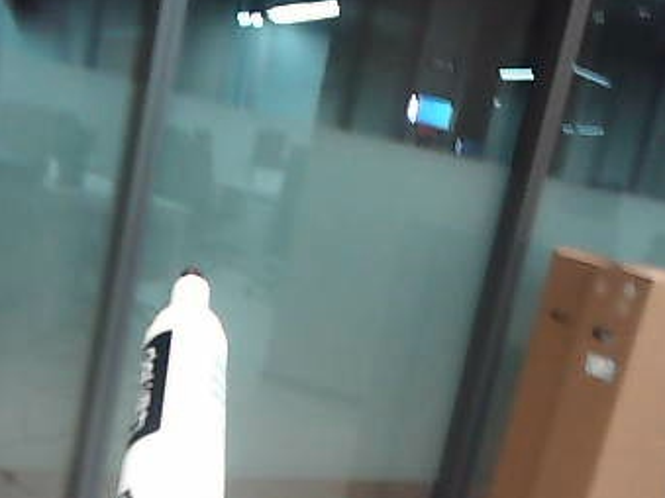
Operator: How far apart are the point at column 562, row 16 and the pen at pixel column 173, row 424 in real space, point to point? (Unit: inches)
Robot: 94.6
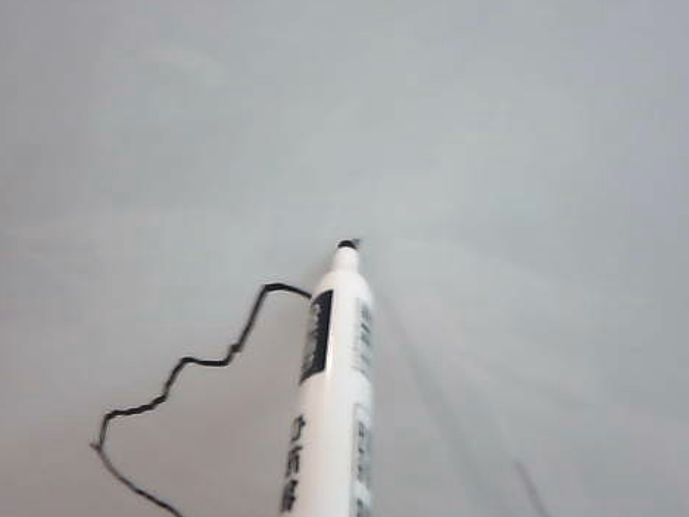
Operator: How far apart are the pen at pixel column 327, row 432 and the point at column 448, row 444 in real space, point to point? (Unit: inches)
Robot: 3.1
